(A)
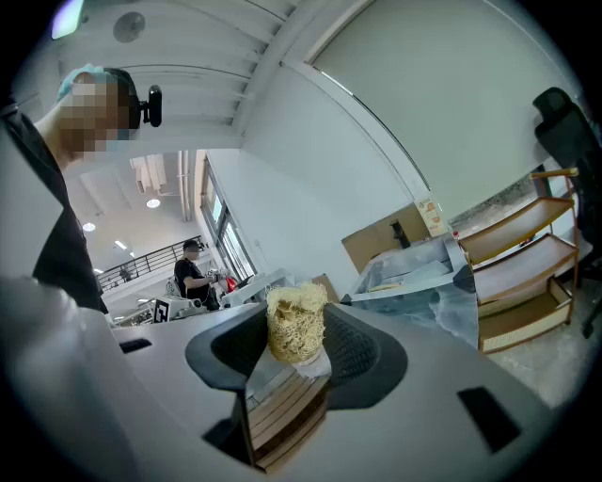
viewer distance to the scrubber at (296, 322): 99mm
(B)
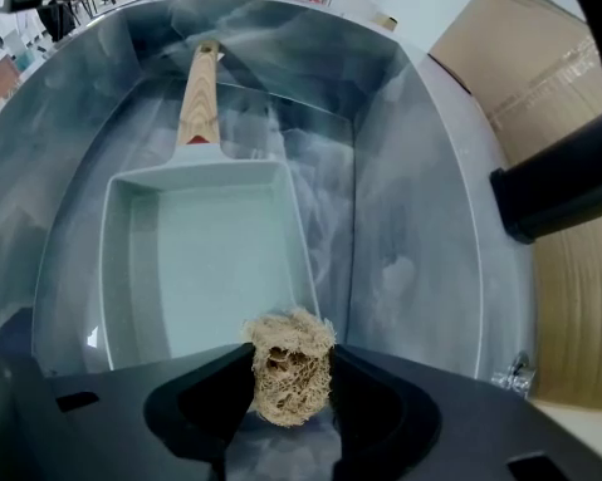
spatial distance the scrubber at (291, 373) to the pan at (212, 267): 114mm
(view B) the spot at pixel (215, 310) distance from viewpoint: 148mm
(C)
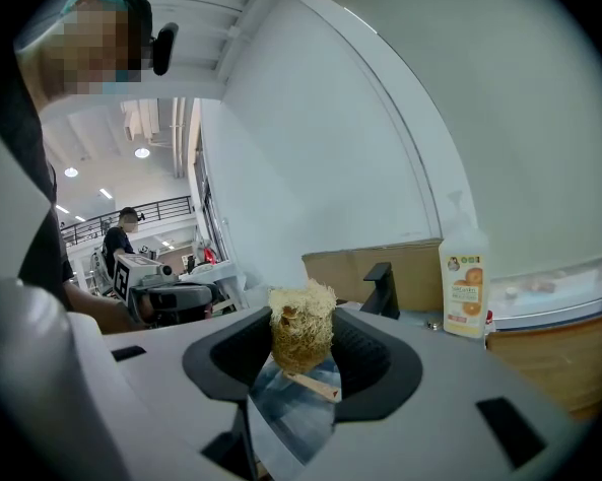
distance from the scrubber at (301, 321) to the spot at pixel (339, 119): 623mm
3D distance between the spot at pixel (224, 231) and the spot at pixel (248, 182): 1180mm
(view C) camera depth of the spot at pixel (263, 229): 1082mm
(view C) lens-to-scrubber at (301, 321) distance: 89mm
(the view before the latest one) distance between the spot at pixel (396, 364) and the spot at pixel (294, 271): 118mm
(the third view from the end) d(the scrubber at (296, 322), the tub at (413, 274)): 784mm
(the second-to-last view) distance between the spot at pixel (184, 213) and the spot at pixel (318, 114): 231mm
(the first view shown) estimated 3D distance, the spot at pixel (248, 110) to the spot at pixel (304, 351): 2137mm
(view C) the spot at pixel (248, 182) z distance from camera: 1102mm
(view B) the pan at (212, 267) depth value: 158mm
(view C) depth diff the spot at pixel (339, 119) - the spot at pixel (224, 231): -1562mm
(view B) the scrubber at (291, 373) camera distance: 85mm
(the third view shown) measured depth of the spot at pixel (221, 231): 2086mm
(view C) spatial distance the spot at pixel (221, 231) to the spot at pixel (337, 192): 2008mm
